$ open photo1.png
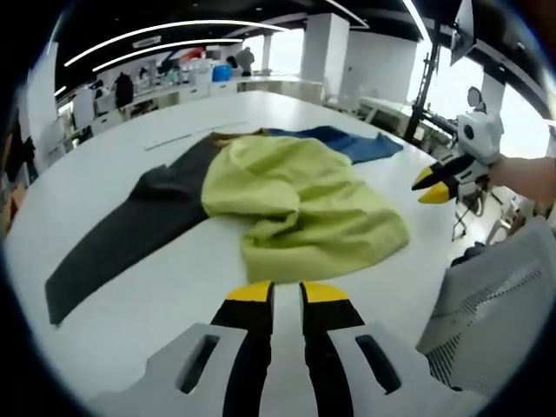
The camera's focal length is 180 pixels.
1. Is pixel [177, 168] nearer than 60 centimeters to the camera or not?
Yes.
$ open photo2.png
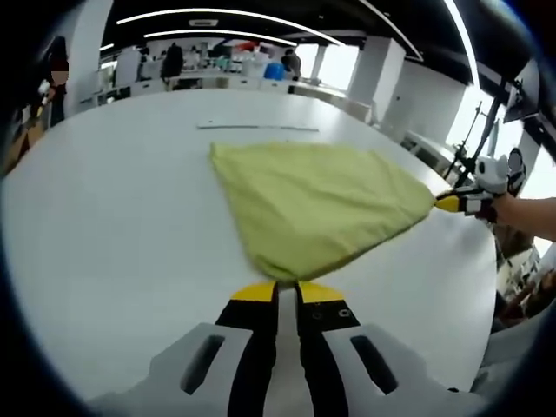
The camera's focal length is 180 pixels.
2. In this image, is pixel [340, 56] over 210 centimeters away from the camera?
Yes.
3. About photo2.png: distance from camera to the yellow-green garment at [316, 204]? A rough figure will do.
19 centimeters.
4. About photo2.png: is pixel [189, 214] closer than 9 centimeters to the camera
No.
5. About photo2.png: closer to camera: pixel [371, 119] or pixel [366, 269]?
Pixel [366, 269].
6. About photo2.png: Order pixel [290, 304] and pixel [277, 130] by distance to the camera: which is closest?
Pixel [290, 304].
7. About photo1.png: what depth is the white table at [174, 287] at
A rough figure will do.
14 centimeters.
